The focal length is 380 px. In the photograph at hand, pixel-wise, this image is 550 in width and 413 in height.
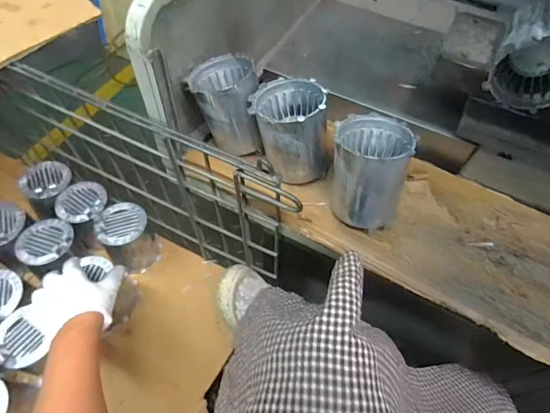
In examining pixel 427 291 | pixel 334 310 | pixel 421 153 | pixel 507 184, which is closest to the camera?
pixel 334 310

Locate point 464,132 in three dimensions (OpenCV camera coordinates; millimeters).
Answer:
(256, -100, 493)

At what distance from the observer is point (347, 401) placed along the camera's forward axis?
303mm

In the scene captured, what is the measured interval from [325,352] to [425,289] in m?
0.197

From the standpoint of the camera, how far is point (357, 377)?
313 millimetres

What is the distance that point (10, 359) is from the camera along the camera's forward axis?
56.8 centimetres

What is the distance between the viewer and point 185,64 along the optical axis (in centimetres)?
51.0

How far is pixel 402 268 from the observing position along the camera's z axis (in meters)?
0.467

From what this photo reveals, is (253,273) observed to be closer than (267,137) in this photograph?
No

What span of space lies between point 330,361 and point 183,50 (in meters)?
0.416

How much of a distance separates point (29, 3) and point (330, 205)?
0.549 meters

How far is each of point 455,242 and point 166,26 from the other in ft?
1.482

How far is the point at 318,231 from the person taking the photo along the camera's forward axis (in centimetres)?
49.2

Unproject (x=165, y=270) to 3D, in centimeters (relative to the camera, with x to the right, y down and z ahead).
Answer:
(-21.2, 12.3, 74.8)

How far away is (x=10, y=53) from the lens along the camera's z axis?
53.0 cm

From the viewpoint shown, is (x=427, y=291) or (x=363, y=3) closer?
(x=427, y=291)

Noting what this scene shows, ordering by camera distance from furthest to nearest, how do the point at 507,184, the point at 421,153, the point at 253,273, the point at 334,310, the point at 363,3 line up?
the point at 363,3 > the point at 253,273 > the point at 421,153 > the point at 507,184 > the point at 334,310

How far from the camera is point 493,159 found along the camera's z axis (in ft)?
1.638

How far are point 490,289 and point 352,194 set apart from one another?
0.207 metres

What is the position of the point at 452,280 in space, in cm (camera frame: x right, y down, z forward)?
(21.9, 9.0, 46.3)

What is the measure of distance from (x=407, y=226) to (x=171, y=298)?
0.453 metres

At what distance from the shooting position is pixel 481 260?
0.481 m

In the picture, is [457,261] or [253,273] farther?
[253,273]
